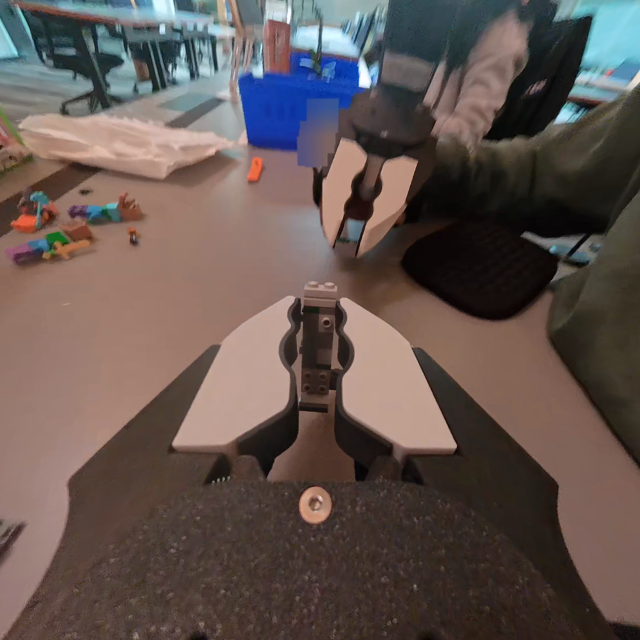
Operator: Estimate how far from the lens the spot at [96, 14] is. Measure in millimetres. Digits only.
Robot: 1947
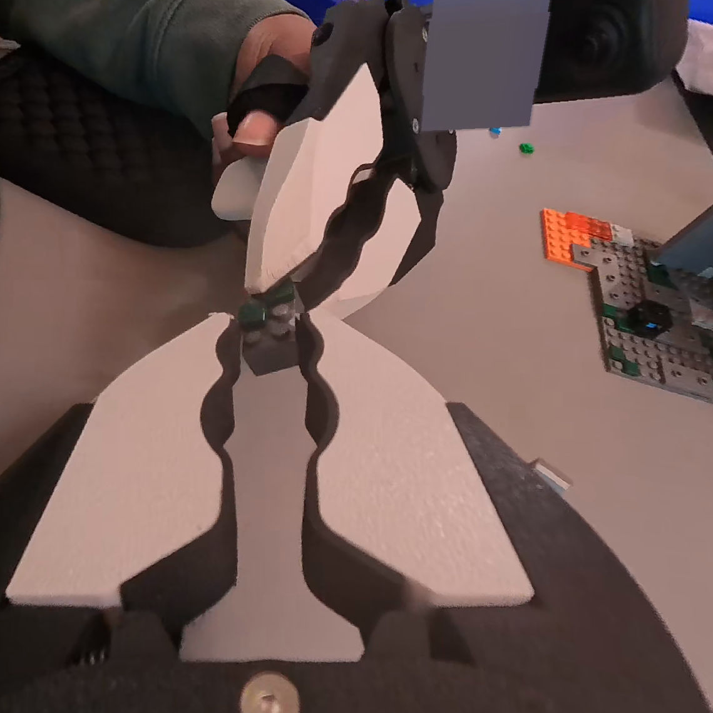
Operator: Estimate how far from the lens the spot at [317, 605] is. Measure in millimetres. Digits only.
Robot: 208
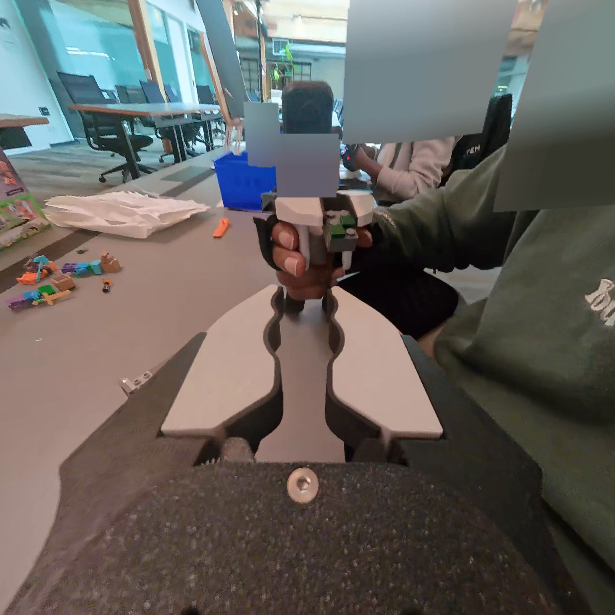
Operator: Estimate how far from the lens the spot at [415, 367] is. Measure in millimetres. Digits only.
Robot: 81
